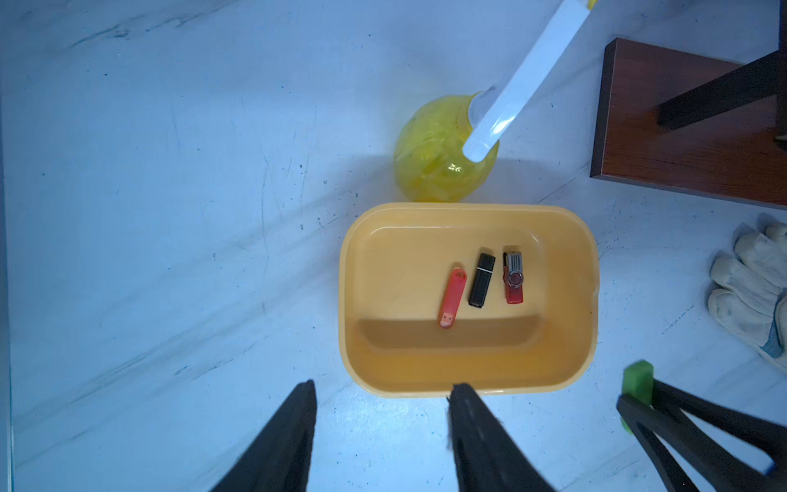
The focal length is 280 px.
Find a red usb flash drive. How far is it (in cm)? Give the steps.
Position in the image: (452, 298)
Opposite edges: (444, 327), (460, 268)
Apparent span = √((460 − 444)² + (327 − 268)²) = 61 px
Physical span ≈ 6.5 cm
Distance from the camera = focal length × physical span / apparent span = 280 × 6.5 / 61 = 29.8 cm
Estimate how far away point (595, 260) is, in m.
0.271
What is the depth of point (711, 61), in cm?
32.3
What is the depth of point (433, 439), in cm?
31.6
